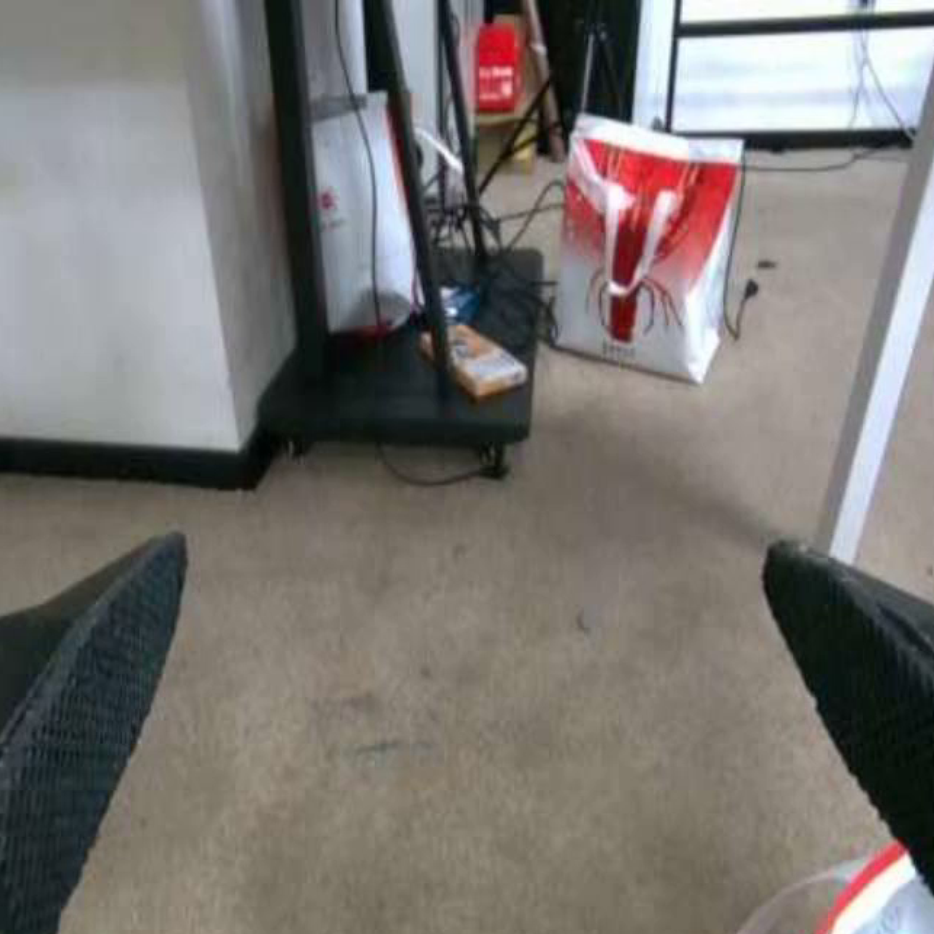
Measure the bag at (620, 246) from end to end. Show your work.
Physical size ≈ 27.4 cm
Edges: (562, 240), (726, 259)
Size in the image = √((726 - 562)² + (259 - 240)²) = 165 px
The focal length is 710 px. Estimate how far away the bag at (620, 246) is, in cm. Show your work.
Depth = focal length · physical size / size in the image = 710 · 27.4 / 165 = 117.9 cm
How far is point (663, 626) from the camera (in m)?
0.801
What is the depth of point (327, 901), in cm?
58.2
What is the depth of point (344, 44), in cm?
112.2
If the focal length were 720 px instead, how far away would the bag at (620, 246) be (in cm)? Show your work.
Depth = focal length · physical size / size in the image = 720 · 27.4 / 165 = 119.6 cm
